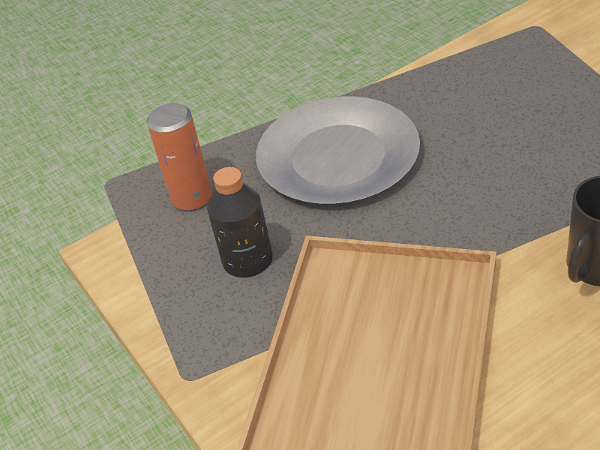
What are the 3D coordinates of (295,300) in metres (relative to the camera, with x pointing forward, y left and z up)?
(1.024, 0.005, -0.084)

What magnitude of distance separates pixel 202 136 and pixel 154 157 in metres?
0.13

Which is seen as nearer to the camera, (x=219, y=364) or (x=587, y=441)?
(x=587, y=441)

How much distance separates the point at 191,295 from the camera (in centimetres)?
105.3

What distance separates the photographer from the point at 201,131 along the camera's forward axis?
7.513 ft

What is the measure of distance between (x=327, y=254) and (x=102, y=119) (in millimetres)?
1452

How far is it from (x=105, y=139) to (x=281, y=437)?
1550mm

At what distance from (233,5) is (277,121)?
1.55 meters

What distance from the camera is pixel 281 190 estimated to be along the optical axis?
3.720ft

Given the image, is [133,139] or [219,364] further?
[133,139]

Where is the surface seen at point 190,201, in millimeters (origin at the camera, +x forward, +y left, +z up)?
(1139, 136, 29)

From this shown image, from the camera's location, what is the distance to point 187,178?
3.657ft

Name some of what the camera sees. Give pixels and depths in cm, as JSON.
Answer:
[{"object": "mug", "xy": [585, 233], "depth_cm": 93.1}, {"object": "plate", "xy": [337, 149], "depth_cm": 119.6}]

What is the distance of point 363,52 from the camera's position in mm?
2440

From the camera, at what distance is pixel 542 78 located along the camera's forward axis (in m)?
1.25

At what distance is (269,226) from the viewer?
1.12 metres

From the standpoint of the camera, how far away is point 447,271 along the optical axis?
102.5 centimetres

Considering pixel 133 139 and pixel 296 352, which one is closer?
pixel 296 352
